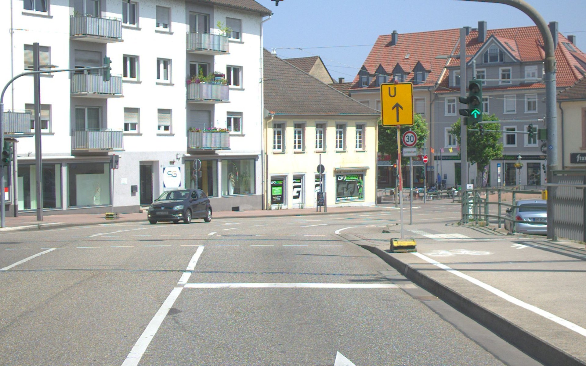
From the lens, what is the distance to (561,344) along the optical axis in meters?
8.48

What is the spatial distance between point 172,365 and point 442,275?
22.1 ft

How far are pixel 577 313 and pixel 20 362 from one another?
5270 mm

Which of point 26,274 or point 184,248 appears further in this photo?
point 184,248

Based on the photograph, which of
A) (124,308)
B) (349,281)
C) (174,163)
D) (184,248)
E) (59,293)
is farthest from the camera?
(174,163)

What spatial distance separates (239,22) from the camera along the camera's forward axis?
209 feet

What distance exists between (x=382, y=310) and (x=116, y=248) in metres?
10.2

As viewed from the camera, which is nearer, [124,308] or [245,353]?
[245,353]

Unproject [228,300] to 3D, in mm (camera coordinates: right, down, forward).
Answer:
(-758, 1467, 12723)

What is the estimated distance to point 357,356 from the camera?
864cm

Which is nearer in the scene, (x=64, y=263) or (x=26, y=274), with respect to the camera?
(x=26, y=274)

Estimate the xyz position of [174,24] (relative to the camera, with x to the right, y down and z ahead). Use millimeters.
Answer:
(-6531, -8618, 58417)

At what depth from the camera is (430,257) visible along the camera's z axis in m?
16.8

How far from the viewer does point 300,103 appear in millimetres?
69630

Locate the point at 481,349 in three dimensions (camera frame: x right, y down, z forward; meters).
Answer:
(1.65, 1.47, 9.07)

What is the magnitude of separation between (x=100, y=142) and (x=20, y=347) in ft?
143

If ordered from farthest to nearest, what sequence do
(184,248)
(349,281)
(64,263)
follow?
(184,248) > (64,263) > (349,281)

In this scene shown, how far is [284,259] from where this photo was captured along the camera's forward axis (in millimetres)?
18109

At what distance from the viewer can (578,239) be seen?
1830 centimetres

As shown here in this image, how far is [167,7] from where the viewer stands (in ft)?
189

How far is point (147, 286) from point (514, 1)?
11368 mm

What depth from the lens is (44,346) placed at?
902 centimetres

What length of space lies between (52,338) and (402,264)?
848 cm
